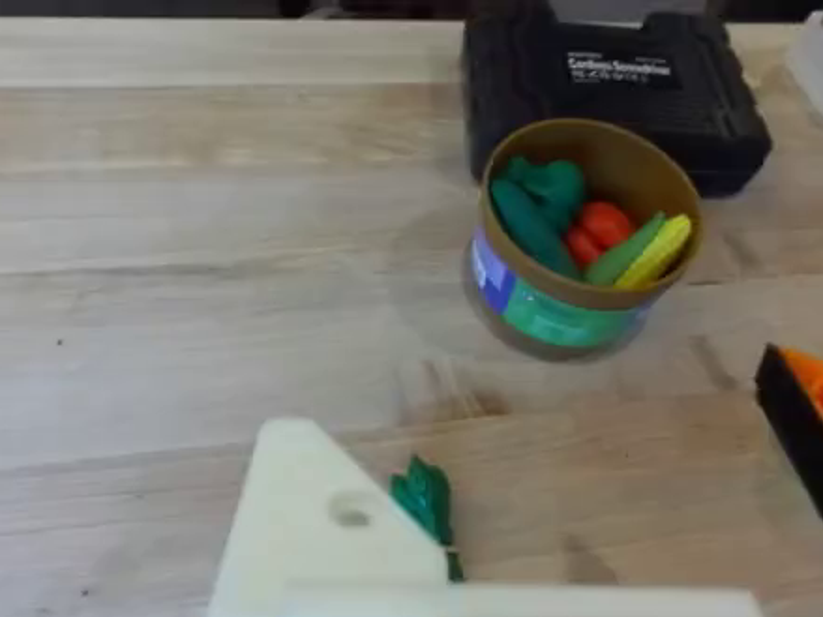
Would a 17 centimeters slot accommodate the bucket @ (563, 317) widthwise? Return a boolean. true
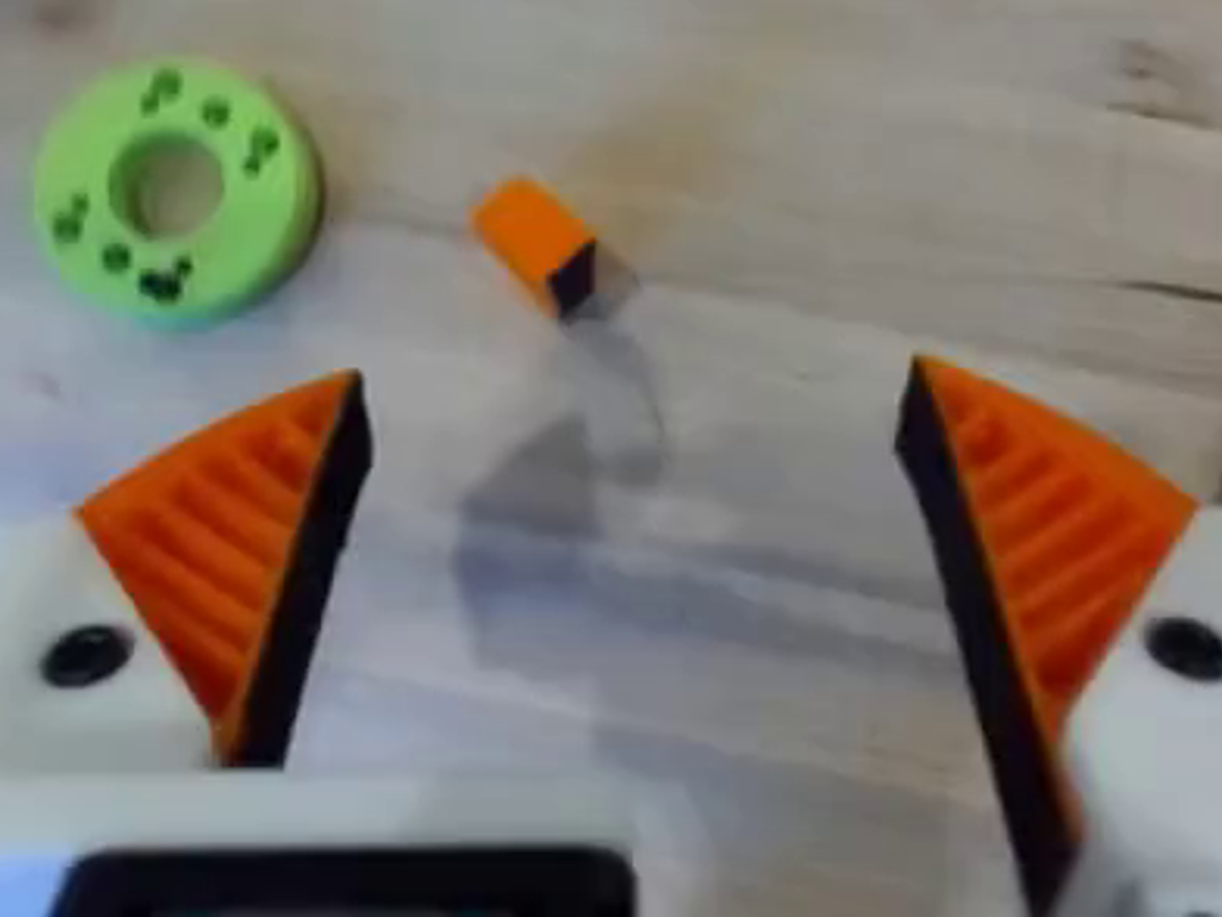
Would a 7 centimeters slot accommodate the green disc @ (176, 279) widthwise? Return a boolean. false
